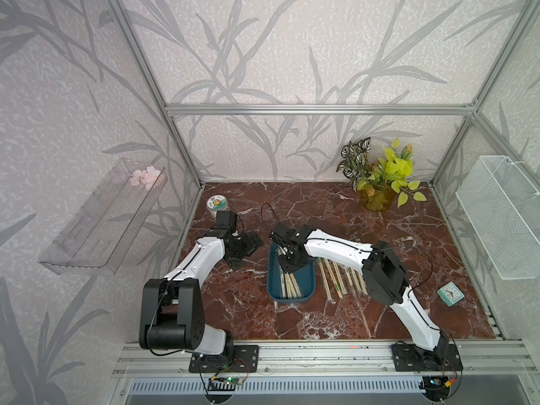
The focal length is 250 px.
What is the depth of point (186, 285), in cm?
44.7
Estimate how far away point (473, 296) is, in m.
0.877
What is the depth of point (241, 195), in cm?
118.4
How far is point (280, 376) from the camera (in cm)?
72.8
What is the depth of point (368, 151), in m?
0.987
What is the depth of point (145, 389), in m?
0.704
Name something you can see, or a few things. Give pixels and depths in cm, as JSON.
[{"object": "potted green plant", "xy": [376, 182], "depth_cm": 98.1}, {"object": "aluminium front rail", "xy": [481, 358], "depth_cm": 76.4}, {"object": "small teal alarm clock", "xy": [449, 292], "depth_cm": 86.0}, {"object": "pink flower decoration", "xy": [150, 177], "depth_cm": 77.2}]
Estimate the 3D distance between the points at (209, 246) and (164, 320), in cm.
18.2
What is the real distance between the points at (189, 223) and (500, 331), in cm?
125.9
